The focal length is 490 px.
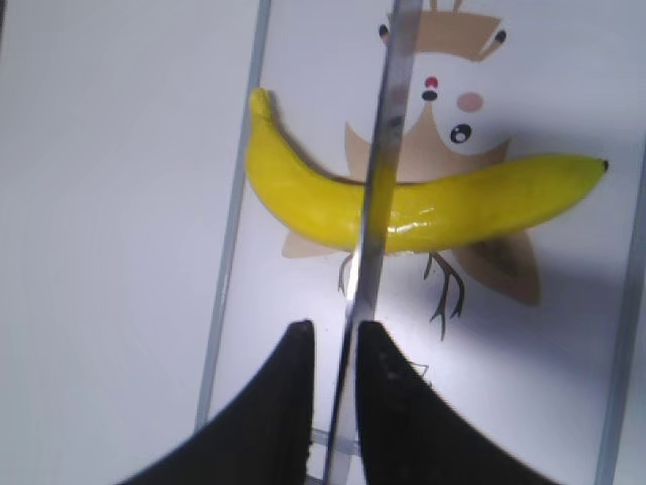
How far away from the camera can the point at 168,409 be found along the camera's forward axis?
314mm

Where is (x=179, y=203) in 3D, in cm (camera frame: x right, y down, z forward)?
(-9.4, -1.5, 31.6)

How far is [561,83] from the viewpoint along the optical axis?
0.253 metres

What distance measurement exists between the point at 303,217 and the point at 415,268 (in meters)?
0.067

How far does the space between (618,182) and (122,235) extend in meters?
0.290

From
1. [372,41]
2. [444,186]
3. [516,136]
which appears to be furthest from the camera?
[372,41]

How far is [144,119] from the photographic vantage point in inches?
12.80

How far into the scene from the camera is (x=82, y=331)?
334mm

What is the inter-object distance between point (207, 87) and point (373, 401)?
265 millimetres

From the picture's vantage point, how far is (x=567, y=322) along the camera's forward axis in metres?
0.247

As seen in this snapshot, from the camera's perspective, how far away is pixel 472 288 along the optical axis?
259 mm

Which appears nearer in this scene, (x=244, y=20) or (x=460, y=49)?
(x=460, y=49)

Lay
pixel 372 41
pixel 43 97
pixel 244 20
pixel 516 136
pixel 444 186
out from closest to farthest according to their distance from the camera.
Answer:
pixel 444 186
pixel 516 136
pixel 372 41
pixel 244 20
pixel 43 97

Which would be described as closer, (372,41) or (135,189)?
(372,41)

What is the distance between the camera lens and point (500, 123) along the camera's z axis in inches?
10.21

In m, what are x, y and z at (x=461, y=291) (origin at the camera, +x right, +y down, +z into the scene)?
(0.071, 0.033, 0.260)

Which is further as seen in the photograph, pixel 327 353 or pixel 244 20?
pixel 244 20

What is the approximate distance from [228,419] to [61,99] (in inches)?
13.26

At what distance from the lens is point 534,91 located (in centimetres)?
25.6

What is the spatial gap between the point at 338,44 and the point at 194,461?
258mm

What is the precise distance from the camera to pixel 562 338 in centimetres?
24.7

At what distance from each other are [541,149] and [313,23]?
145mm

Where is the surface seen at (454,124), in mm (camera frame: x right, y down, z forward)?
(69, -55, 265)
